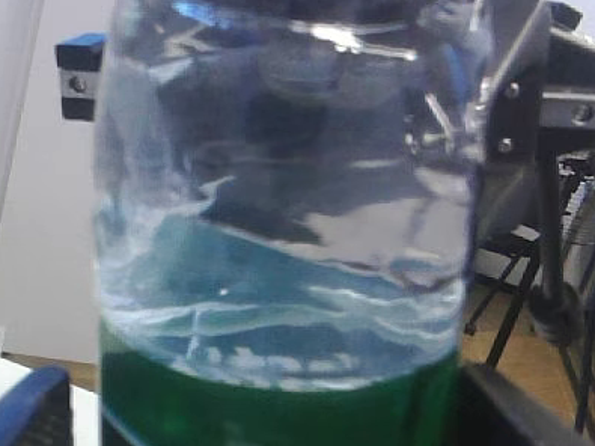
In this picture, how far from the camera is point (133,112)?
Its depth is about 9.1 centimeters.
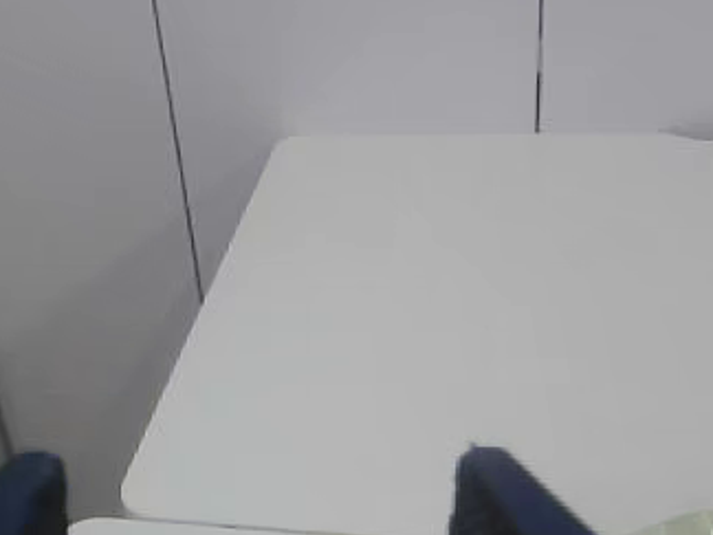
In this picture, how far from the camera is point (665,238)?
Its depth is about 97.0 centimeters.
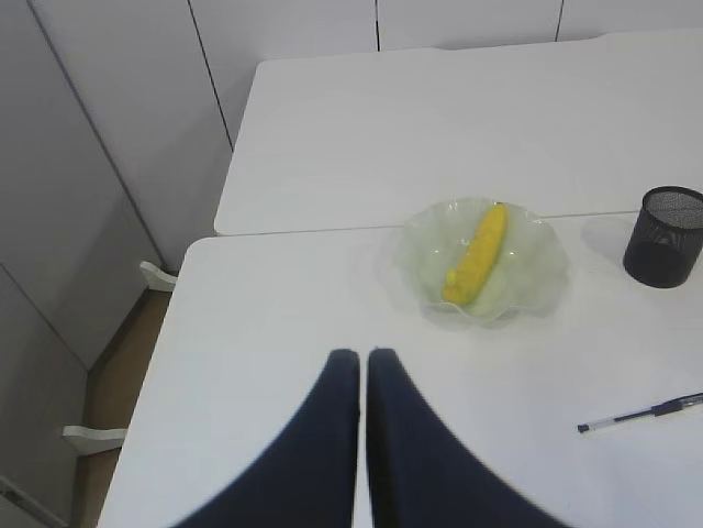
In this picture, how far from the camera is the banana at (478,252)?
Its depth is about 70.5 centimeters.
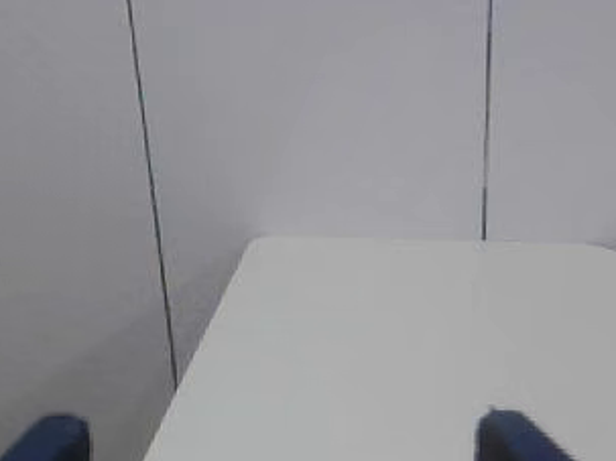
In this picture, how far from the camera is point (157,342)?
Its depth is about 130.6 centimeters.
